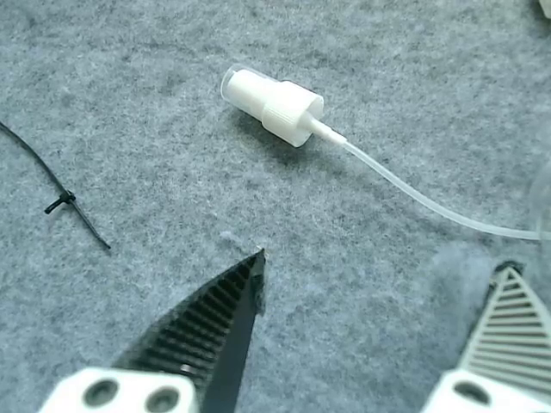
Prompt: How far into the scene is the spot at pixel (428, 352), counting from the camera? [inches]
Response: I'd say 5.4in.

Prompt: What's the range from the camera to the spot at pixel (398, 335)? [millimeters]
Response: I'd estimate 141mm.

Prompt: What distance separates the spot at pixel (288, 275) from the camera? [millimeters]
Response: Roughly 153mm.

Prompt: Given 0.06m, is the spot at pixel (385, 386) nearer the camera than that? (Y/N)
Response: N.

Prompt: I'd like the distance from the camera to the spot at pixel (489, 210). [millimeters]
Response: The camera is 147mm from the spot at pixel (489, 210).

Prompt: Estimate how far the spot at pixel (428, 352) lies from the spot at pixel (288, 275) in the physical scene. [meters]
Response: ~0.057m

